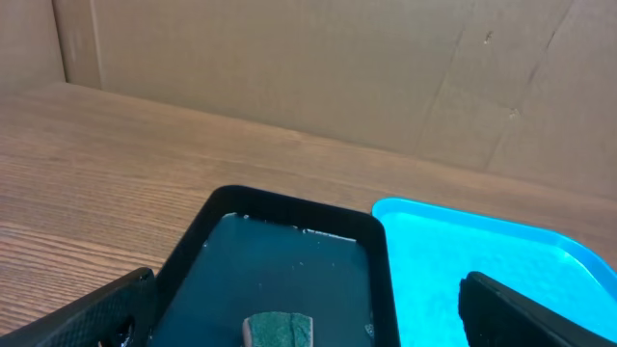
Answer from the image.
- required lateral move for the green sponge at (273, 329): left
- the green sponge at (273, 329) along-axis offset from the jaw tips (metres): 0.08
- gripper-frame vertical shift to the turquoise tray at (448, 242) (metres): 0.18 down
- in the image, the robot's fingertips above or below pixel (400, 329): above
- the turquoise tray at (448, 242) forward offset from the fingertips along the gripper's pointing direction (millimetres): 249
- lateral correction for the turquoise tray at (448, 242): right
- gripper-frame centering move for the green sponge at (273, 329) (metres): 0.03 left; 0.13 down
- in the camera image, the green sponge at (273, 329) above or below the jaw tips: below
